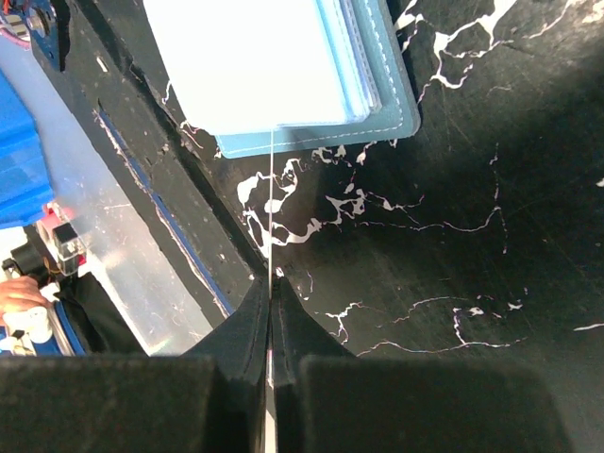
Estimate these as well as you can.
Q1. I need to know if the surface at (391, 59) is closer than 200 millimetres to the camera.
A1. Yes

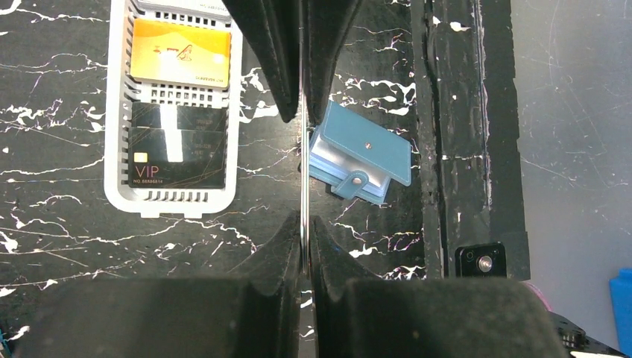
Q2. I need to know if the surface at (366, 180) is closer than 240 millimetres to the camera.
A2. No

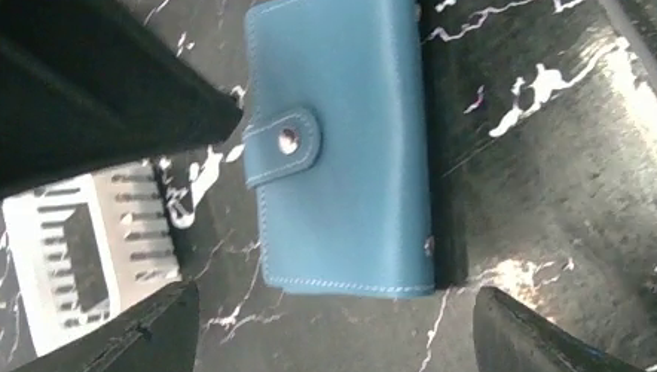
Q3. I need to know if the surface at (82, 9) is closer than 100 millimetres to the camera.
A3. No

